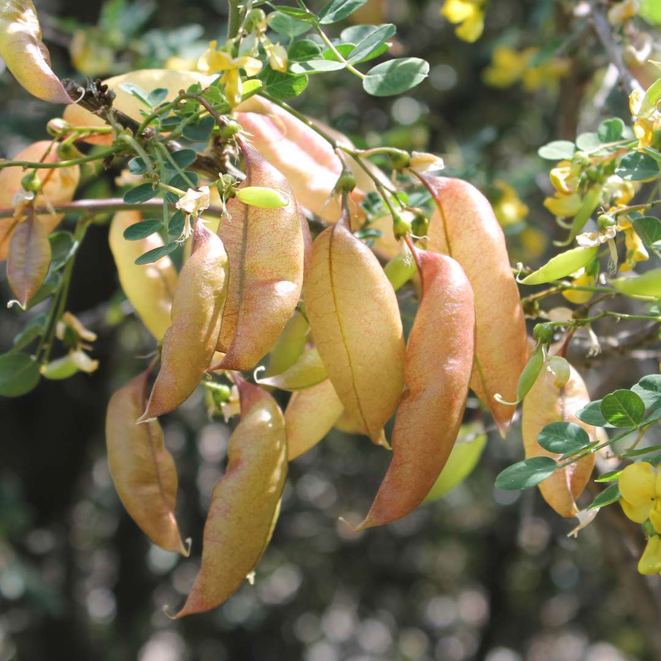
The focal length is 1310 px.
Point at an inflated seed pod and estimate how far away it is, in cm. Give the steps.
Position in the image: (430, 389)
Edge pixels: (399, 518), (455, 262)
Size in the image = √((455 − 399)² + (518 − 262)²) = 262 px
True size ≈ 5.9 cm
Distance from the camera = focal length × true size ÷ size in the image = 1310 × 5.9 ÷ 262 = 29.5 cm
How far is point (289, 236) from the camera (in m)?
0.292
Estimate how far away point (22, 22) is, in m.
0.317
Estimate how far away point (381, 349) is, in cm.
29.6
